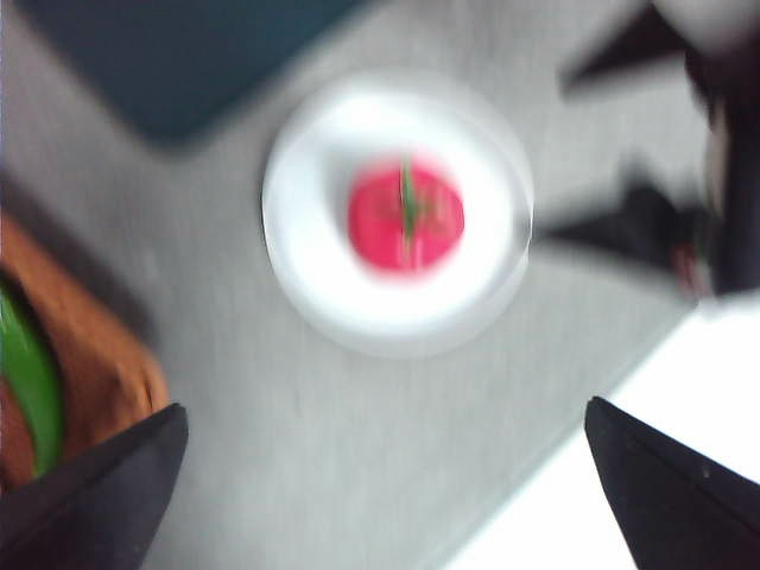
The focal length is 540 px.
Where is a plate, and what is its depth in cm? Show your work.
Location: (381, 113)
Endpoints: (397, 70), (397, 356)
Size in the image = 356 - 70 = 286 px
Actual size ~ 20.5 cm
Distance from the camera = focal length * actual size / size in the image = 540 * 20.5 / 286 = 38.7 cm
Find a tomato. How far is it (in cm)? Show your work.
Location: (405, 208)
Endpoints: (348, 216), (463, 216)
Size in the image = 463 - 348 = 115 px
Actual size ~ 7.8 cm
Distance from the camera = focal length * actual size / size in the image = 540 * 7.8 / 115 = 36.6 cm
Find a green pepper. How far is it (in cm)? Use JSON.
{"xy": [27, 365], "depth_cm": 32.0}
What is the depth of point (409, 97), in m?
0.38
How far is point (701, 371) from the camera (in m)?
0.41
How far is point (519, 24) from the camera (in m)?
0.40
